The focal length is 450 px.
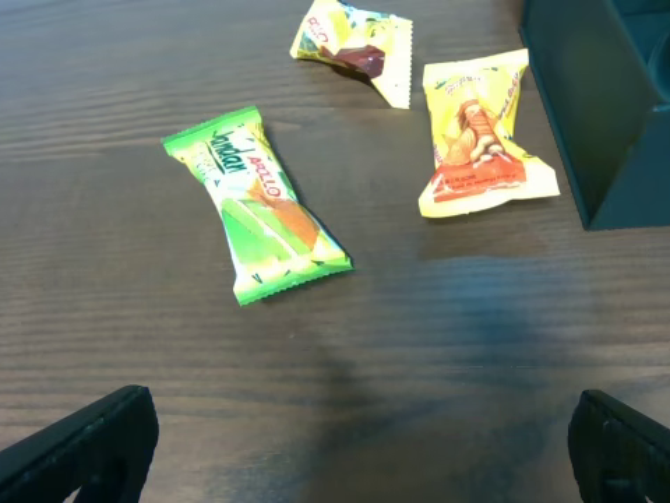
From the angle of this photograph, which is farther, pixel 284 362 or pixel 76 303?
pixel 76 303

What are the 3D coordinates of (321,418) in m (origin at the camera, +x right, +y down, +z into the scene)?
(-0.005, 0.071, 0.193)

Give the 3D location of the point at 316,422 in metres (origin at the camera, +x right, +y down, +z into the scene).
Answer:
(-0.008, 0.073, 0.193)

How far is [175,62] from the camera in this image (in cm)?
36.2

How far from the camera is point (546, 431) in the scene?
17.5 centimetres

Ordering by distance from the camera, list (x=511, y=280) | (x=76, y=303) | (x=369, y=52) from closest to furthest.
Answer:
(x=511, y=280), (x=76, y=303), (x=369, y=52)

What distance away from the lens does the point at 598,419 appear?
0.270 feet

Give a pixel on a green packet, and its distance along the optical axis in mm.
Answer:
[258, 207], 225 mm

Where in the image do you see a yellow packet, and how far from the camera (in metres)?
[355,34], 0.291 metres

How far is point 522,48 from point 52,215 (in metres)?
0.329

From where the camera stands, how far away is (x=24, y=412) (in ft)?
0.714

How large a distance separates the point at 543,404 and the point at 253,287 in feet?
0.445

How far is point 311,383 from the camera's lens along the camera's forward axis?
0.203m

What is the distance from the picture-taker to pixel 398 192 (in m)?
0.254

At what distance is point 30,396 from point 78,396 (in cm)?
2.5

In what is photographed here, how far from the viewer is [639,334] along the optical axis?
189mm

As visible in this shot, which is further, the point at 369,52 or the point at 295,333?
the point at 369,52

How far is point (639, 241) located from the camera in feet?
0.700

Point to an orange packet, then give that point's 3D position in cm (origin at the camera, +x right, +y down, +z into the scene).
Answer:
(480,133), at (7.2, -5.8, 22.1)

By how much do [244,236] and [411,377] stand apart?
0.101 metres
